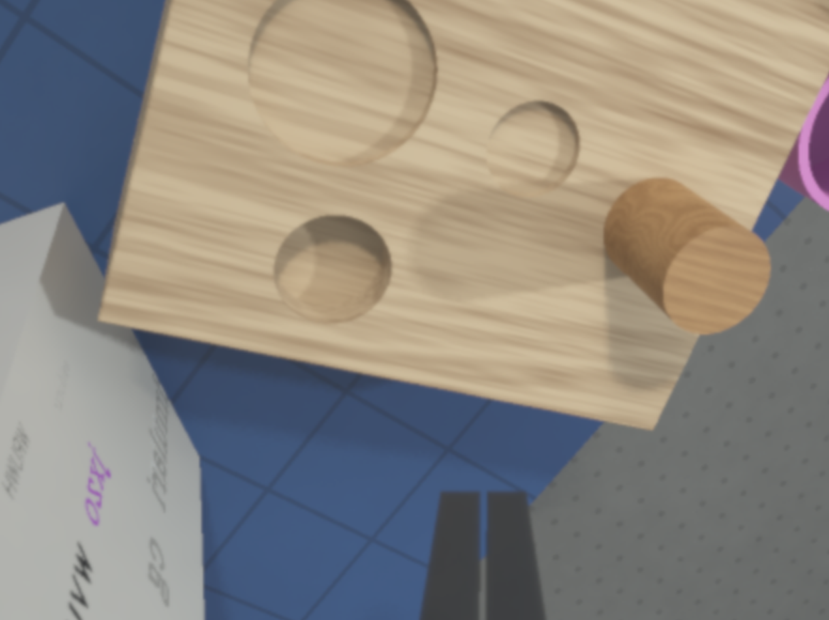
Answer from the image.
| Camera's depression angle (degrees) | 62 |
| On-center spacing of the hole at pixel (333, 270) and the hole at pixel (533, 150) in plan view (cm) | 7 |
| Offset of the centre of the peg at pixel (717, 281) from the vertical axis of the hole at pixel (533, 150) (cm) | 5 |
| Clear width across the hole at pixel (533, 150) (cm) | 3 |
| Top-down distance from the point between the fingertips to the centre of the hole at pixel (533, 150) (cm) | 5 |
